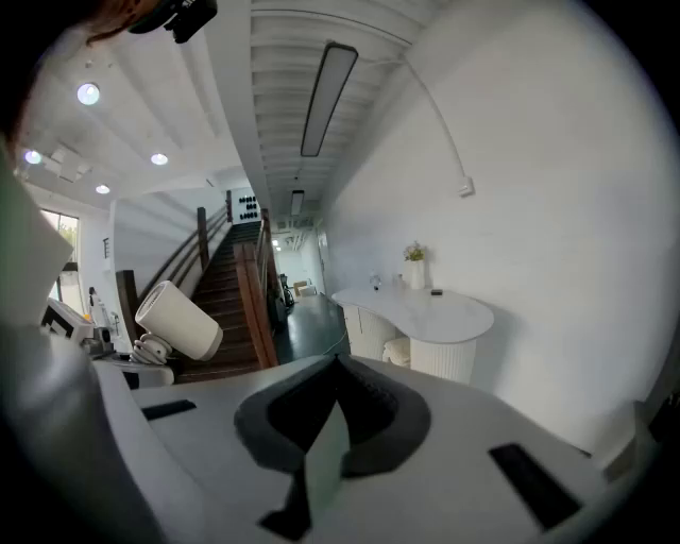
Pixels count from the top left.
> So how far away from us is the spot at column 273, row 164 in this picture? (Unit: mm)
About 1975 mm from the camera.
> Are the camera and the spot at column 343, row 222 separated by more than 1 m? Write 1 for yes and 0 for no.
1
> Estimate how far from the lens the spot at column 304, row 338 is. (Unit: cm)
I'd estimate 221.7 cm.
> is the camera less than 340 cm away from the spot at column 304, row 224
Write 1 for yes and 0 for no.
0
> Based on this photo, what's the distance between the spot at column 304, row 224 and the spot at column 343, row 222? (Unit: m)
Roughly 2.602 m in a straight line.
